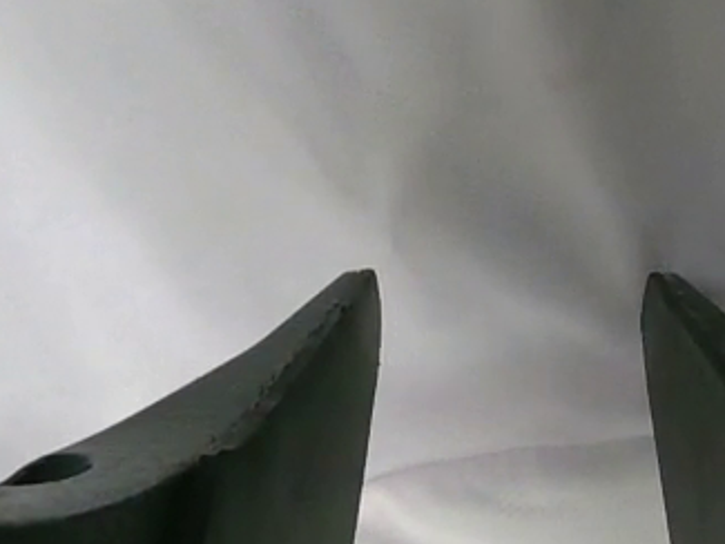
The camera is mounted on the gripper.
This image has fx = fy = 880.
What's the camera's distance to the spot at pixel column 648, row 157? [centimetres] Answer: Depth: 14.6 centimetres.
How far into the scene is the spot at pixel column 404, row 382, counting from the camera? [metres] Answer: Close to 0.189 metres.
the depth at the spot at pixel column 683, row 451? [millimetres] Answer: The spot at pixel column 683, row 451 sits about 117 millimetres away.
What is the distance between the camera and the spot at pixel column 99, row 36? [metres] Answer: Roughly 0.179 metres.
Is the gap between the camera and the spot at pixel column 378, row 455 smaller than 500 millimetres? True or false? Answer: True.
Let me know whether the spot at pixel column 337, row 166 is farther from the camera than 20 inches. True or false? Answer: False.
